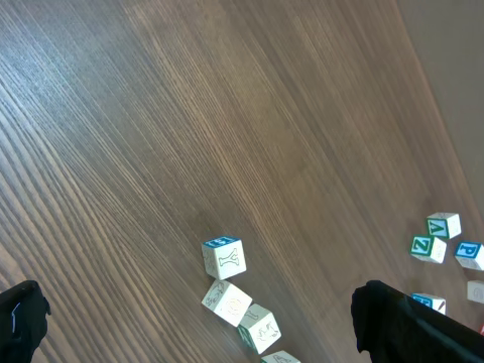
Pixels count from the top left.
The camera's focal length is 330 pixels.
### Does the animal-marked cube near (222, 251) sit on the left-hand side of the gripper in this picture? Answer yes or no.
No

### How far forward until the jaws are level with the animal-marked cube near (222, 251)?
16.8 cm

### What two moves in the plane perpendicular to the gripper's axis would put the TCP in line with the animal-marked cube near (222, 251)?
Right: 1.7 cm and down: 11.5 cm

